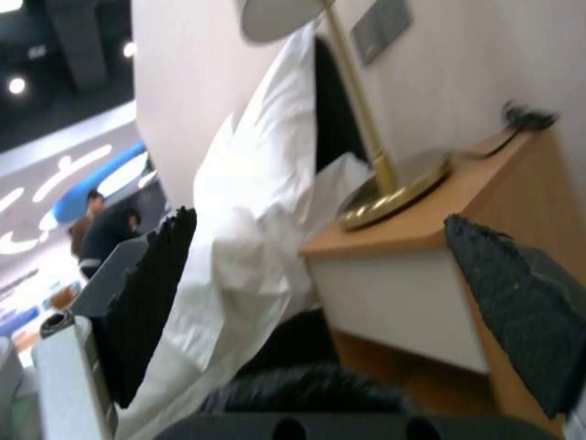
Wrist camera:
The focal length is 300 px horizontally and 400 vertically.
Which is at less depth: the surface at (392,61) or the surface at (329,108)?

The surface at (392,61), by the look of it.

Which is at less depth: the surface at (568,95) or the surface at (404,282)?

The surface at (404,282), by the look of it.

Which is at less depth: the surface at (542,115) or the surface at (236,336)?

The surface at (542,115), by the look of it.

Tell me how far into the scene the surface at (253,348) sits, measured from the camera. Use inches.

It's roughly 24.7 in from the lens.

